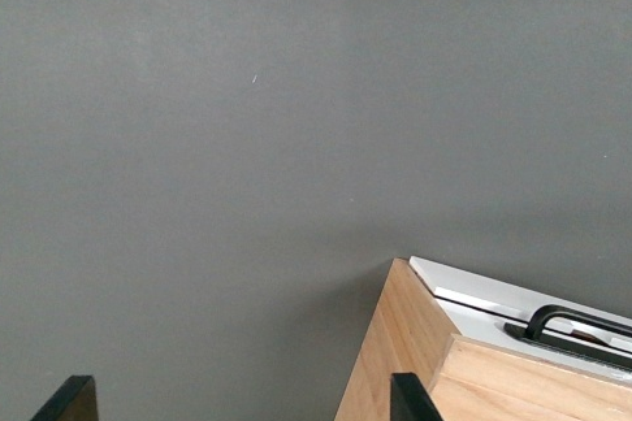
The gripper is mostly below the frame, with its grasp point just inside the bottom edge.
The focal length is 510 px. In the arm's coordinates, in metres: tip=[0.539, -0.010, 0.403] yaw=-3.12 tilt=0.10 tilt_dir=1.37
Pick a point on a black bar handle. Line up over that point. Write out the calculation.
Black bar handle: pixel (549, 312)
Going straight down, the gripper lands at: (276, 204)
Gap right in the image ≈ 0.233 m
Gap up in the image ≈ -0.071 m
Image right, in the arm's axes = (cos(yaw), sin(yaw)) = (cos(-3.12), sin(-3.12)) = (-1.000, -0.022)
Image up, in the arm's axes = (-sin(yaw), cos(yaw)) = (0.022, -1.000)
Move = gap right × image right + gap up × image up = 0.233 × (-1.000, -0.022) + (-0.071) × (0.022, -1.000) = (-0.235, 0.066) m
Goal = tip + move = (0.539, -0.010) + (-0.235, 0.066) = (0.304, 0.056) m
Distance to move = √((-0.235)² + 0.066²) = 0.244 m
Lined up before the move (within 0.02 m)? 0.244 ≥ 0.02, so no
